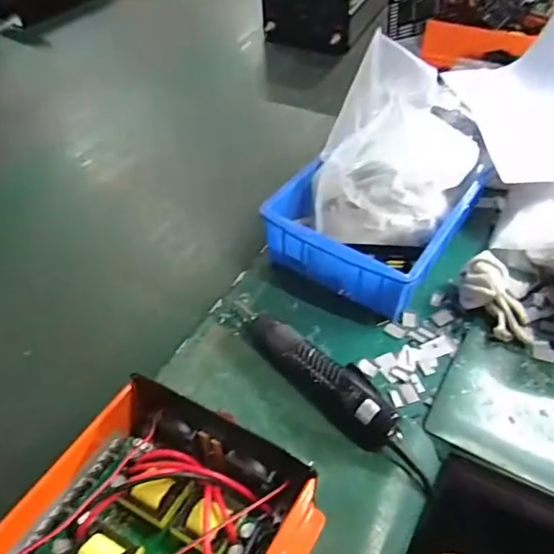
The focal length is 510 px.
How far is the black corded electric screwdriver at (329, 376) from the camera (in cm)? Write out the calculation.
Edges: (249, 315), (386, 446)
Real span parallel to the image plane ≈ 20.4 cm
Span in the image = √((386 − 249)² + (446 − 315)²) = 190 px
Distance from the camera = focal length × real span ÷ span in the image = 510 × 20.4 ÷ 190 = 54.8 cm
